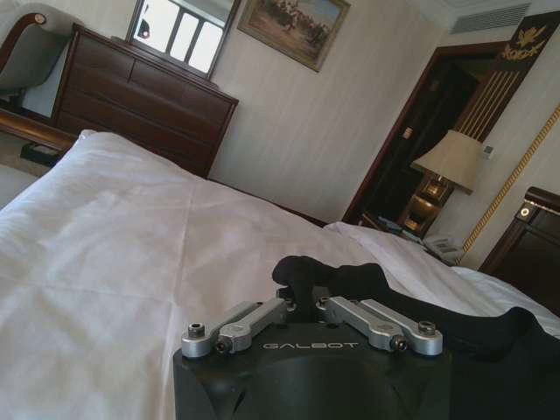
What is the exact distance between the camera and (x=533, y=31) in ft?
7.582

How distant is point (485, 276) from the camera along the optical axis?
5.564 ft

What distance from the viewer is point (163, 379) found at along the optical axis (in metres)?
0.408

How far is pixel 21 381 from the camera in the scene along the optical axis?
0.344 metres

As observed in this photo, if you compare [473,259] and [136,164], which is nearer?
[136,164]

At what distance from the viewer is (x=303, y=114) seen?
3246 millimetres

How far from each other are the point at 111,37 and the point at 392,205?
293.8 centimetres

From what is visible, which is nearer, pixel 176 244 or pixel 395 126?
pixel 176 244

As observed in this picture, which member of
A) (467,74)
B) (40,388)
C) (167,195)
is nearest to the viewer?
(40,388)

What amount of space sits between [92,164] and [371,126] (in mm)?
2981

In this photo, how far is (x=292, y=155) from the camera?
3.379 meters

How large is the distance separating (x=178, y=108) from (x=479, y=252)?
2276 millimetres

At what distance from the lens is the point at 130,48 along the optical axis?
7.790 feet

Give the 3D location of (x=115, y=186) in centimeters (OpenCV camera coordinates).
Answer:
(-41.3, -7.0, 84.9)

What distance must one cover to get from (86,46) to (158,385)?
256.9 cm

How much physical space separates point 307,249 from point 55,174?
69.8 cm

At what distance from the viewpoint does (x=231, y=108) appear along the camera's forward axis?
8.621ft

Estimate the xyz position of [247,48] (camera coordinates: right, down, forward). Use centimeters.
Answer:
(-29.9, -141.9, 292.6)

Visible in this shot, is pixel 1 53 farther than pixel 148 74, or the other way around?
pixel 148 74

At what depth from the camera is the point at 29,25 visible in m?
1.970

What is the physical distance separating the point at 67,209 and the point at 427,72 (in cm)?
338.9

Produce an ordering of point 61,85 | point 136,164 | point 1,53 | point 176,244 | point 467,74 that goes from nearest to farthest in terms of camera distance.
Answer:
point 176,244 → point 136,164 → point 1,53 → point 61,85 → point 467,74

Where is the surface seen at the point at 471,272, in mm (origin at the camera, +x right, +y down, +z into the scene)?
(923, 281, 1680)
